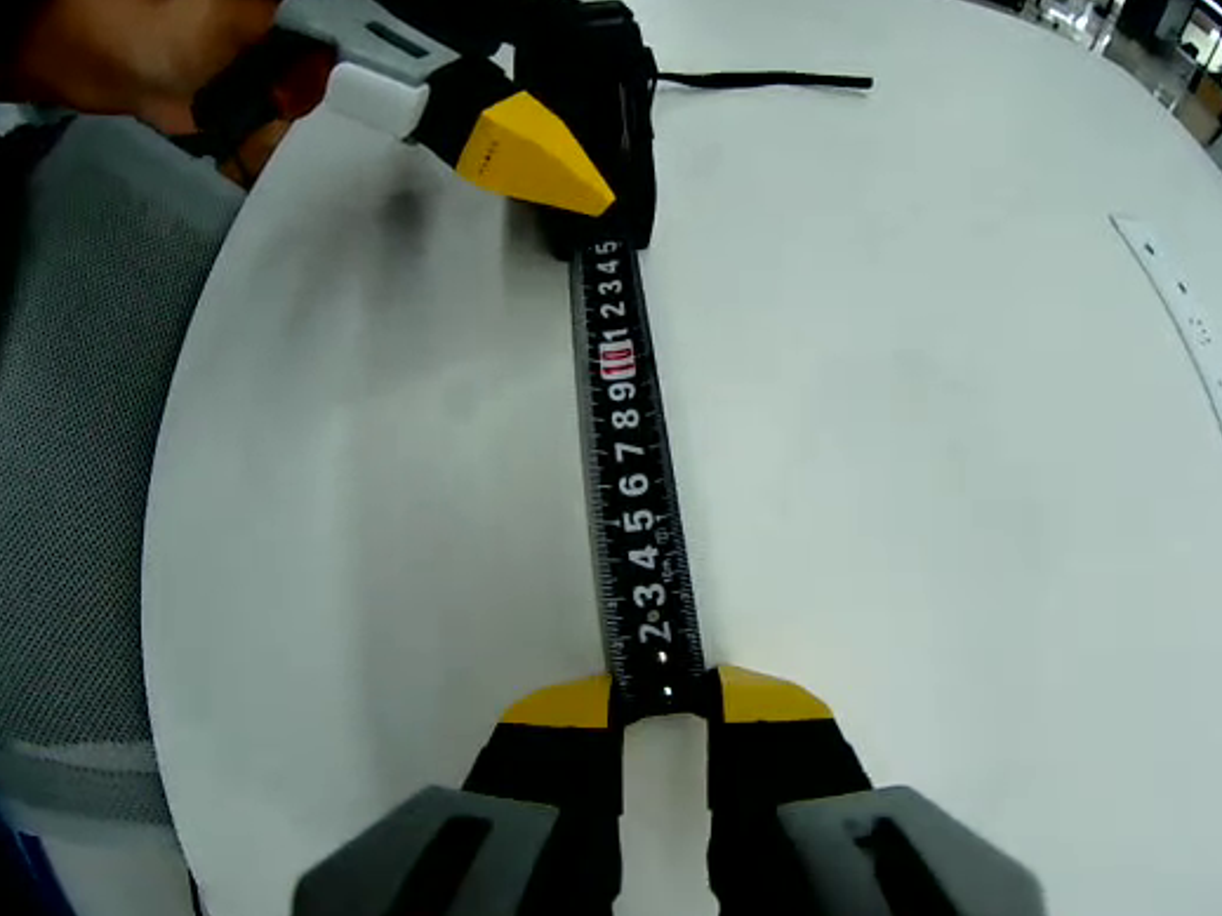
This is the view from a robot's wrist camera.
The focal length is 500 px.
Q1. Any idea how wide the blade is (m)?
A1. roughly 0.023 metres

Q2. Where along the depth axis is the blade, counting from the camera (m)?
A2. roughly 0.130 metres

